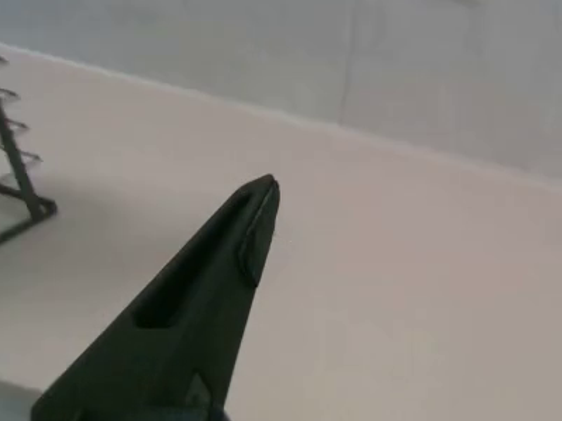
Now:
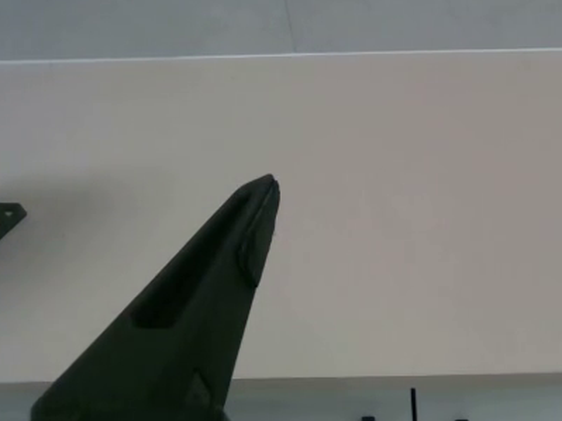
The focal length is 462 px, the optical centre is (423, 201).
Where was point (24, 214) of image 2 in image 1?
[55, 211]
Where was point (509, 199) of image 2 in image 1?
[511, 314]
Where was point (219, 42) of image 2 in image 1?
[273, 93]
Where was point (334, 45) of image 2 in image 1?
[376, 122]
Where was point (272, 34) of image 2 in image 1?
[323, 98]
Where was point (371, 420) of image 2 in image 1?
out of view
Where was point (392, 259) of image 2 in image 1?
[390, 347]
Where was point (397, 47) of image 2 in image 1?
[433, 138]
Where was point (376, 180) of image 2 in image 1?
[390, 264]
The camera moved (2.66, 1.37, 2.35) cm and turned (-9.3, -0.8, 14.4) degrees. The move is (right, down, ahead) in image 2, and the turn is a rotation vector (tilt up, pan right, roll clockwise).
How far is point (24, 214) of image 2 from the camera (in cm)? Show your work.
Same point in image 1: (55, 211)
Lens distortion: small
With the camera's turn undone = (55, 211) rotated by (9.3, 0.8, -14.4) degrees = (72, 226)
Shift in x = 72 - 24 = 48 px
Pixels from centre = 72 - 423 = -351 px
Depth = (focal length * move right - pixels from centre * move ahead) / shift = (462 * 2.66 - (-351) * 2.35) / 48 = (1228.92 - (-824.85)) / 48 = 2053.77 / 48 = 42.8 cm
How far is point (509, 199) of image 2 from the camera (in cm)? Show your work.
Same point in image 1: (511, 314)
Lens distortion: small
With the camera's turn undone = (511, 314) rotated by (9.3, 0.8, -14.4) degrees = (531, 212)
Shift in x = 531 - 509 = 22 px
Pixels from centre = 531 - 423 = 108 px
Depth = (focal length * move right - pixels from centre * move ahead) / shift = (462 * 2.66 - 108 * 2.35) / 22 = (1228.92 - 253.8) / 22 = 975.12 / 22 = 44.3 cm
